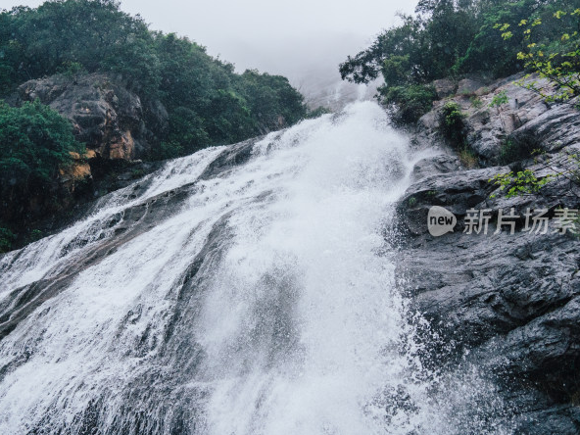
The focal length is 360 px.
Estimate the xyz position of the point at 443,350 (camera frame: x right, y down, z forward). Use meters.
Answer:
(2.59, 2.28, 6.51)

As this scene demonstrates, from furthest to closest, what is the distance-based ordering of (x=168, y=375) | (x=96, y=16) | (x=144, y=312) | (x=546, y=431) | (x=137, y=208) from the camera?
(x=96, y=16) → (x=137, y=208) → (x=144, y=312) → (x=168, y=375) → (x=546, y=431)

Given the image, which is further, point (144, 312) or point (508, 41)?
point (508, 41)

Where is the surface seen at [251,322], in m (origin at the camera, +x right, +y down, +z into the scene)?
(-0.88, 2.32, 7.93)

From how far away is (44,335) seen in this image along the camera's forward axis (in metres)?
8.26

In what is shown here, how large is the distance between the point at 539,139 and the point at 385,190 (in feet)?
13.4

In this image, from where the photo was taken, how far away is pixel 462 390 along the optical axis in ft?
19.5

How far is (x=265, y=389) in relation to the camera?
21.8ft

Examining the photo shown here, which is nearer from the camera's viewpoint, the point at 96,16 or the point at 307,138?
the point at 307,138

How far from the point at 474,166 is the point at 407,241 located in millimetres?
4476

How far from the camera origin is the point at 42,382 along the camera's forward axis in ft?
23.1

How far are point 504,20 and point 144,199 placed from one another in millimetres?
18991

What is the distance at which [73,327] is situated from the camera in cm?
827

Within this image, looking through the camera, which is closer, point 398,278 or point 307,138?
point 398,278

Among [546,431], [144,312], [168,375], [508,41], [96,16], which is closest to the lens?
[546,431]

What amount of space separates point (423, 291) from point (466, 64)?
50.9 feet

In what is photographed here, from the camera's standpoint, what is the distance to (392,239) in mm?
9288

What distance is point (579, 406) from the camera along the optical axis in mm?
5285

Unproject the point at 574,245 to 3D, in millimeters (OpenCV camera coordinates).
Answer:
(4713, 473, 6617)

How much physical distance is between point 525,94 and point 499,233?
697 cm

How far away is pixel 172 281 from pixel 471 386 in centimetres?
661

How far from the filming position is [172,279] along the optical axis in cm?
906

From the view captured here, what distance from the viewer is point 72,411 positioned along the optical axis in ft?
21.0
